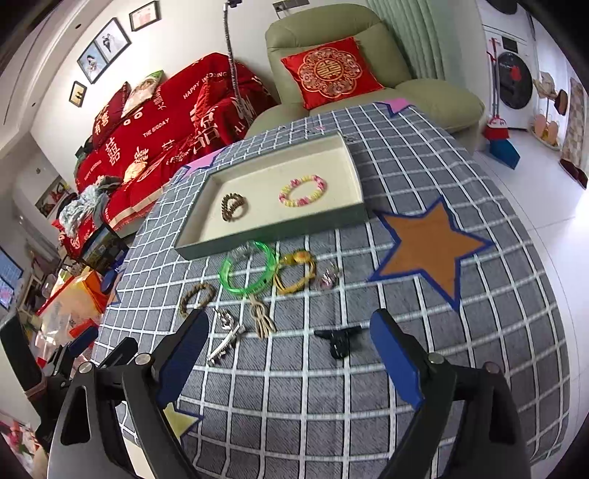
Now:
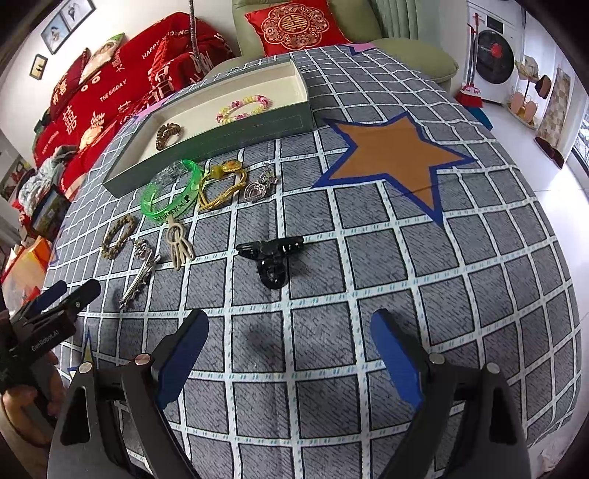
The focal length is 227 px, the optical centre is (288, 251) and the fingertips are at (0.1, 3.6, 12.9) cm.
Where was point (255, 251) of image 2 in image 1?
[328, 335]
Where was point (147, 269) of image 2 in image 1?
[233, 337]
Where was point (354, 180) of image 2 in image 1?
[398, 275]
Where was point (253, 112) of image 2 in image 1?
[313, 197]
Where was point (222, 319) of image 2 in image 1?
[300, 379]
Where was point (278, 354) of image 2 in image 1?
[340, 402]
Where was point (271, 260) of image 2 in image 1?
[339, 343]
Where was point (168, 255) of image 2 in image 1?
[252, 327]
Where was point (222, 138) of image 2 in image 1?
[291, 228]
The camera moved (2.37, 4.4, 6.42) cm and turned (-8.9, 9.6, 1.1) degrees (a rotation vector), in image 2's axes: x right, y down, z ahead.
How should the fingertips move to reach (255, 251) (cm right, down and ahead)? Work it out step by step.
Same point in image 1: (328, 335)
Lens distortion: too large to triangulate
Estimated depth ≈ 14.1 cm
Right of the camera = (x − centre x) × depth / focal length = (255 − 288) × 14.1 / 227 = -2.0 cm
Down from the camera = (y − centre y) × depth / focal length = (251 − 251) × 14.1 / 227 = 0.0 cm
Offset = (right, down, depth) − fingertips = (-2.0, 0.0, 14.1) − (0.1, 3.6, 12.9) = (-2.1, -3.6, 1.2) cm
Between the fingers? no
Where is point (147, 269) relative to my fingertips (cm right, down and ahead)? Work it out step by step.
Same point in image 1: (233, 337)
Lens distortion: too large to triangulate
Estimated depth ≈ 16.9 cm
Right of the camera ≈ -12.3 cm
Down from the camera ≈ 1.6 cm
Offset = (right, down, depth) − fingertips = (-12.3, 1.6, 16.9) − (0.1, 3.6, 12.9) = (-12.4, -2.0, 4.0) cm
Between the fingers? no
